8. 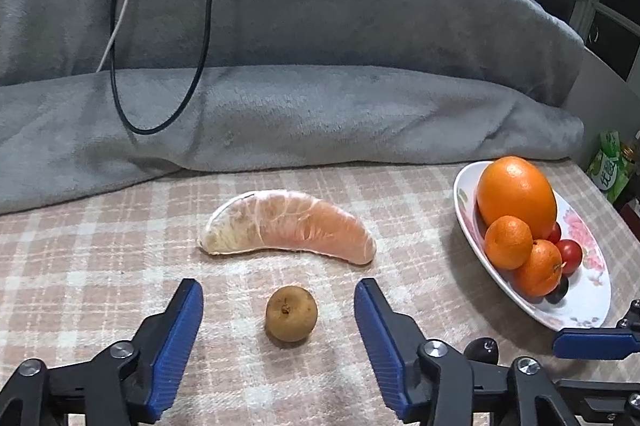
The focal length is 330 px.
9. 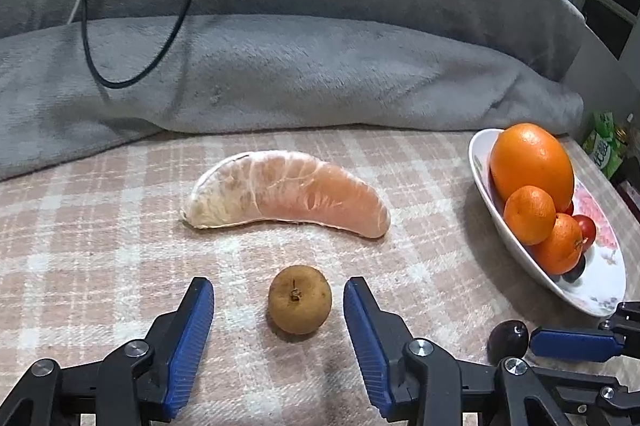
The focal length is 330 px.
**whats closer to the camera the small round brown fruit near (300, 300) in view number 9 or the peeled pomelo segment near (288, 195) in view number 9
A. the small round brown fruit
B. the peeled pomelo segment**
A. the small round brown fruit

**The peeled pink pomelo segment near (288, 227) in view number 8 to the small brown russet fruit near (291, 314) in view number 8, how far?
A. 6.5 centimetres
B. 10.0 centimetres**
A. 6.5 centimetres

